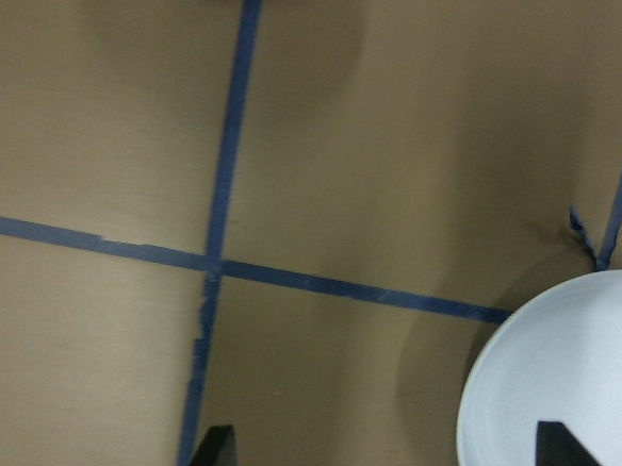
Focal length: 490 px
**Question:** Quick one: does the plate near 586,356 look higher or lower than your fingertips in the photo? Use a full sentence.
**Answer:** The plate near 586,356 is higher in the photo.

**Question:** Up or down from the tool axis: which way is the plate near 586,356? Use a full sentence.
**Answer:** In gripper coordinates, the vertical direction toward the plate near 586,356 is down.

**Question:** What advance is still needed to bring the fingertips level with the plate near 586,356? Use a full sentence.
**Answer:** Along where the gripper points, the separation between its tips and the plate near 586,356 is 166 mm.

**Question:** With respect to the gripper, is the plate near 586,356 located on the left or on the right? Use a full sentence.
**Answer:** In this image, the plate near 586,356 sits on the gripper's right.

